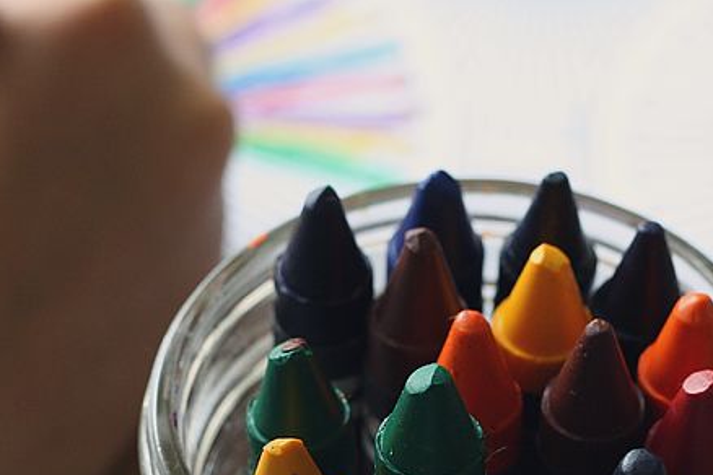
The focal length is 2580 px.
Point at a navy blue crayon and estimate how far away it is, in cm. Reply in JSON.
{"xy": [326, 290], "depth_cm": 27.3}
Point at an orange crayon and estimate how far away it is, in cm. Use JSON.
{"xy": [489, 407], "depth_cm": 26.4}
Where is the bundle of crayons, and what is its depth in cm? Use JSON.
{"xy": [487, 415], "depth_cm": 26.5}
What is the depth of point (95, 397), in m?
0.35
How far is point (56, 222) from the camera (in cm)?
35.4
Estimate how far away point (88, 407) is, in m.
0.35
